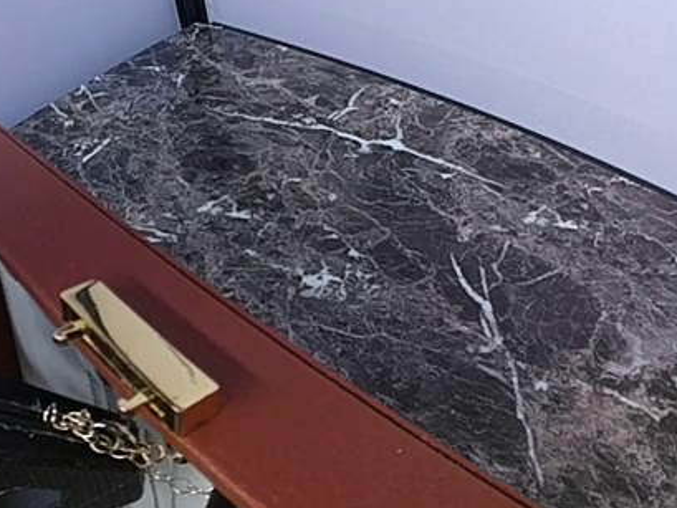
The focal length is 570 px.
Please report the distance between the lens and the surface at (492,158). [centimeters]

46.5 centimeters, roughly.

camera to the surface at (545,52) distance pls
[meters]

The depth is 0.456 meters.

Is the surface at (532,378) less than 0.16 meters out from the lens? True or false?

False

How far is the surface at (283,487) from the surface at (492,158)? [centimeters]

Around 42.9 centimeters, point to point.

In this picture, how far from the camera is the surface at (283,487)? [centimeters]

Approximately 7.4 centimeters.

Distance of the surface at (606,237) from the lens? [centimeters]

40.0 centimeters from the camera.

